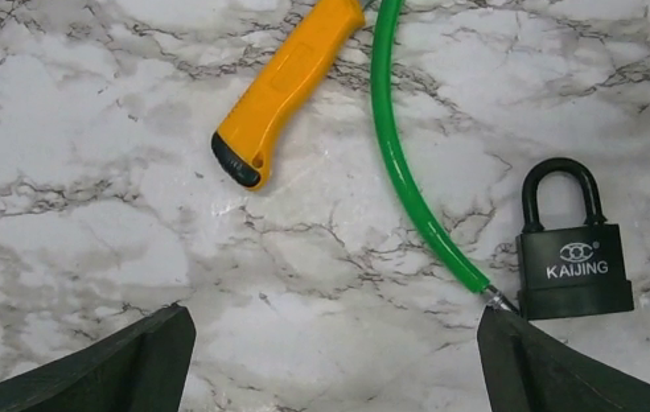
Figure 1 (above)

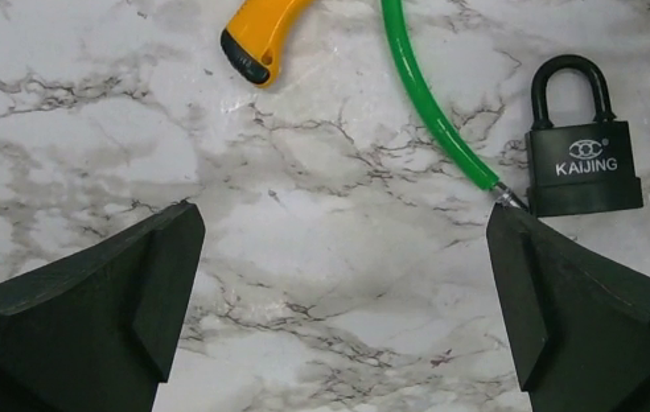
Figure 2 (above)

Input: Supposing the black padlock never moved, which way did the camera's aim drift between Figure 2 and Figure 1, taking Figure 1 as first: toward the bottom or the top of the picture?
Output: The bottom.
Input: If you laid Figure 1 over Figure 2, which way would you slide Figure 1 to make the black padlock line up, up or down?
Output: Up.
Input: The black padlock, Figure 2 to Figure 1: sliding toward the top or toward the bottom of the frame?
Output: Toward the bottom.
